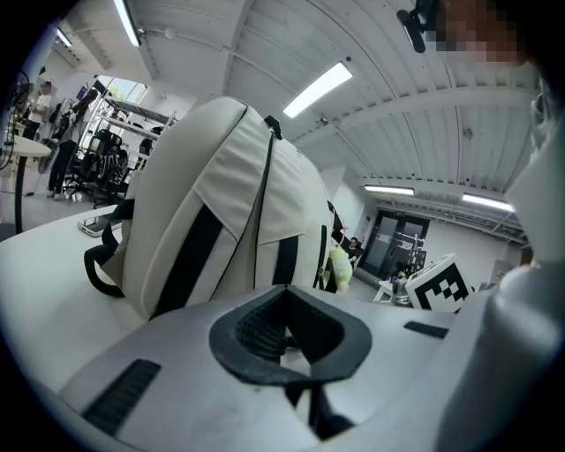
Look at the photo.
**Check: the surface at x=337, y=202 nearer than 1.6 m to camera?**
No

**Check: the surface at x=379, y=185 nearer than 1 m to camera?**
No

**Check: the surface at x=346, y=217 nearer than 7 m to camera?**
Yes

